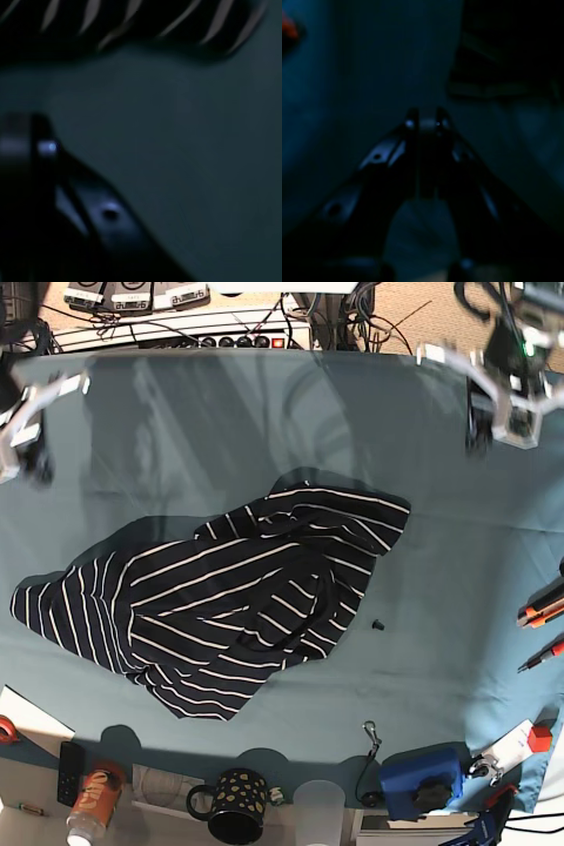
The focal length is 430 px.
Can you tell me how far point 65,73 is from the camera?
298 millimetres

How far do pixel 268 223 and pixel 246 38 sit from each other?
14.8 centimetres

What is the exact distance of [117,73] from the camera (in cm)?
31.7

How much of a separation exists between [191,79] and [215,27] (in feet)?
0.172

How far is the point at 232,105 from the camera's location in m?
0.358

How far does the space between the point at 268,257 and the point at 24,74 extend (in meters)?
0.212

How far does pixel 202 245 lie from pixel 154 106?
101mm

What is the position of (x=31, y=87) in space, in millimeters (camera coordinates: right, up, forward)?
(-72, 36, 282)

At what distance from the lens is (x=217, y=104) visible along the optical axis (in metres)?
0.352

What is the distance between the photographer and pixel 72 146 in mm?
284

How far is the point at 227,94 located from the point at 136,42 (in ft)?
0.263

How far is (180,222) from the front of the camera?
1.003 feet

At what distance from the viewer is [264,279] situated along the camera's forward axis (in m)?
0.324

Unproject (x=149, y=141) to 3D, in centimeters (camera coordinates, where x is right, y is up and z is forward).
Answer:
(0.4, -0.1, 31.3)

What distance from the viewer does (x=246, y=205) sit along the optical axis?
0.336 m

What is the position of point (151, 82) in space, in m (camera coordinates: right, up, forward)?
(0.005, 0.042, 0.329)

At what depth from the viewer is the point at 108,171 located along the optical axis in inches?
11.47
